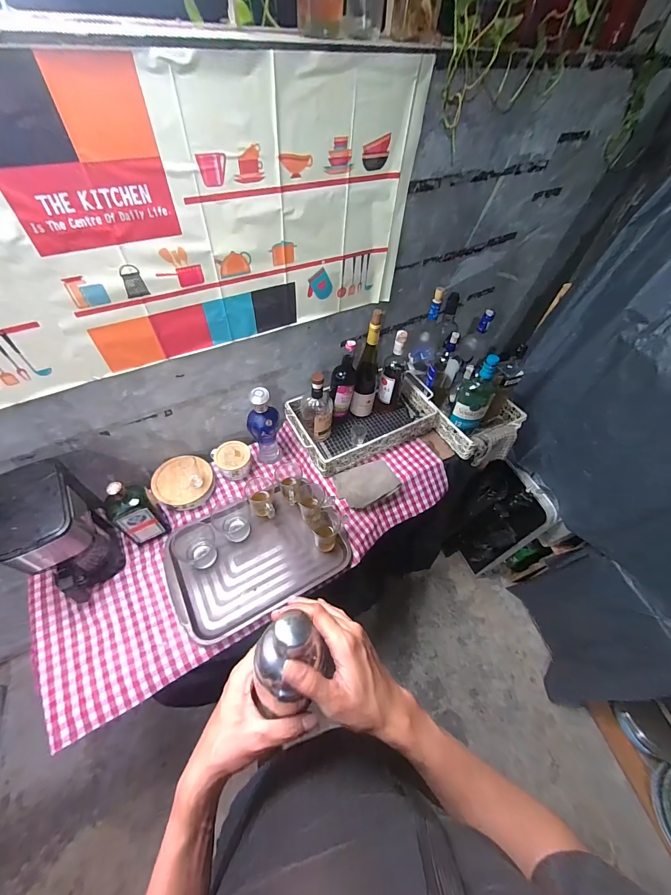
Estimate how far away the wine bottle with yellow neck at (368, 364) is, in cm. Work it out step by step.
Endpoints: (377, 309), (360, 418)
Real size: about 32.1 cm
Apparent size = sqrt((377 - 360)^2 + (418 - 309)^2) = 110 px
Focal length: about 340 px
Distance = focal length * real size / apparent size = 340 * 32.1 / 110 = 99.2 cm
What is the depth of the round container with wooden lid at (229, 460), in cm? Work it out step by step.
Endpoints: (211, 456), (251, 456)
Real size: about 11.7 cm
Apparent size = 251 - 211 = 40 px
Distance = focal length * real size / apparent size = 340 * 11.7 / 40 = 99.4 cm
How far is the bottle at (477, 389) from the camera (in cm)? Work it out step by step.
Endpoints: (495, 354), (461, 430)
Real size: about 24.3 cm
Apparent size = sqrt((495 - 461)^2 + (430 - 354)^2) = 83 px
Distance = focal length * real size / apparent size = 340 * 24.3 / 83 = 99.5 cm
